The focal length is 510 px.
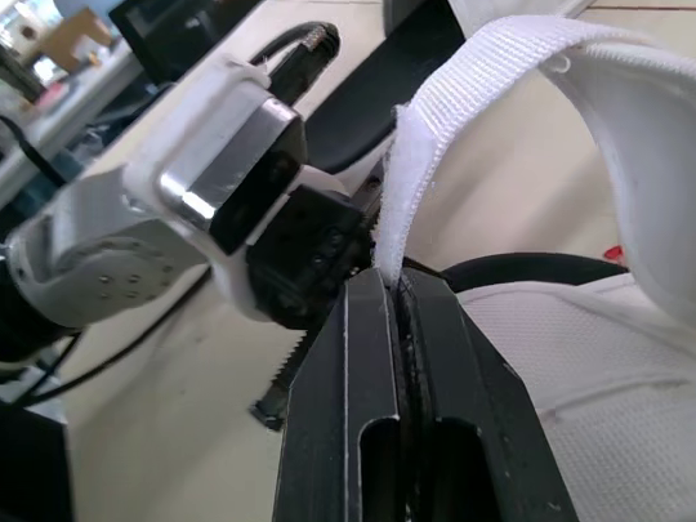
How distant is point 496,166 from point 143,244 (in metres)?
0.16

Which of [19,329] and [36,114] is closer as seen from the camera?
[19,329]

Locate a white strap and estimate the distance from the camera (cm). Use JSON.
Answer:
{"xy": [609, 101], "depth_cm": 9.8}

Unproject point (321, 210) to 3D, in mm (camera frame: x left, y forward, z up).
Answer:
(9, 167, 17)

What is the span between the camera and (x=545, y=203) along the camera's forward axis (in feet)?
0.66

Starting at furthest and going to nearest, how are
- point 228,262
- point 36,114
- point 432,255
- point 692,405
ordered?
1. point 36,114
2. point 432,255
3. point 228,262
4. point 692,405

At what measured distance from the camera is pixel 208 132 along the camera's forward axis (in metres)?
0.13

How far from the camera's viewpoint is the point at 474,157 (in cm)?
24.3

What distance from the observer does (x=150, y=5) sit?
118.1 cm

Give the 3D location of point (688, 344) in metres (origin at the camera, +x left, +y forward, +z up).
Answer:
(-0.076, 0.112, -0.019)

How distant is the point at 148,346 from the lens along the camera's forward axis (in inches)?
12.25

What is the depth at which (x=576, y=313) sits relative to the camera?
0.12 meters

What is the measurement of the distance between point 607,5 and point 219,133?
0.766 ft

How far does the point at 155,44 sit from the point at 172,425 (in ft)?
3.86

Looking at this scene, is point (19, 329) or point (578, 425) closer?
point (578, 425)

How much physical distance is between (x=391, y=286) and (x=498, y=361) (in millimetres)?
27

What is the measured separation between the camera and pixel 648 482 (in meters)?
0.10

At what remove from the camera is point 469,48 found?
87mm
